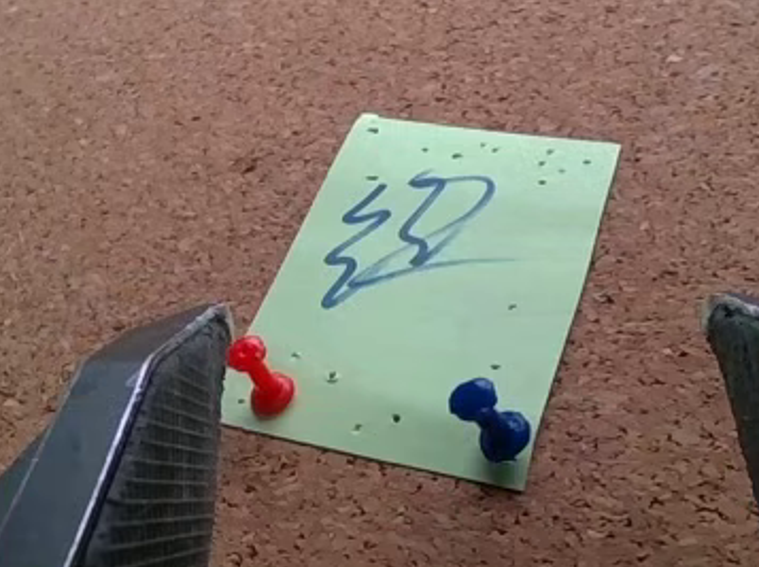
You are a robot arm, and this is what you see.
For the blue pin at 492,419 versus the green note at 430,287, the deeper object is the green note.
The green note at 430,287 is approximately 5 centimetres in width.
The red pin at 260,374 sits 13 centimetres from the camera.
